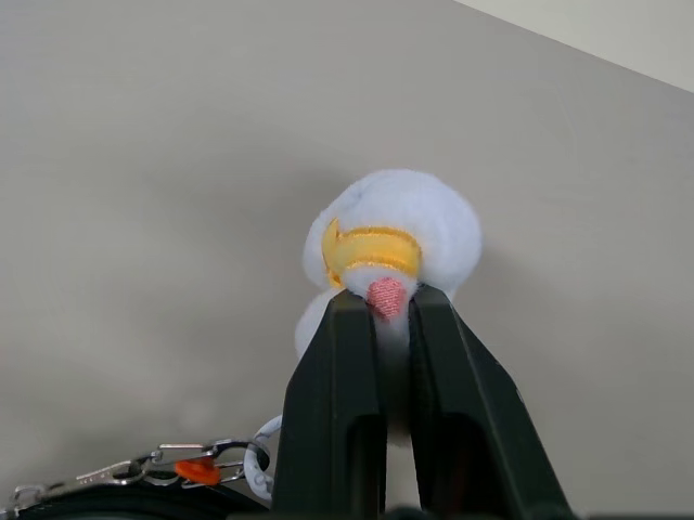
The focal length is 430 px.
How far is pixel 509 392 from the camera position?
0.213 ft

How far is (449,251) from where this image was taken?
90 mm

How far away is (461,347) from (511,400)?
0.010 meters

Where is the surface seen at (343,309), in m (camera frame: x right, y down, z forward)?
(0.000, 0.009, 0.074)

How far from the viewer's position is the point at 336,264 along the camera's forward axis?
8.9 centimetres

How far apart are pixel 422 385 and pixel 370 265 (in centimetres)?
2.5

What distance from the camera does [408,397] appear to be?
0.254 ft

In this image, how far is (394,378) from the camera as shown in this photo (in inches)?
3.04

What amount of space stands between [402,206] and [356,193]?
13 millimetres

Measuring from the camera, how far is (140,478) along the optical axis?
0.117 metres

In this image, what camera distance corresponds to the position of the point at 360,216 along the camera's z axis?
0.302 ft

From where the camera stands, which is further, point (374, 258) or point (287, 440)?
point (374, 258)

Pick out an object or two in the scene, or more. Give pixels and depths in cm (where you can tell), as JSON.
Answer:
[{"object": "small white plush charm", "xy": [401, 222], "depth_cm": 8.9}, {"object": "little metal chain", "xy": [179, 469]}]

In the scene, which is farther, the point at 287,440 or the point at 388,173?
the point at 388,173

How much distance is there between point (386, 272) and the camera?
0.081 meters

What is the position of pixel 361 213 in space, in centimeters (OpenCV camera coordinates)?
(0.4, -1.0, 9.2)
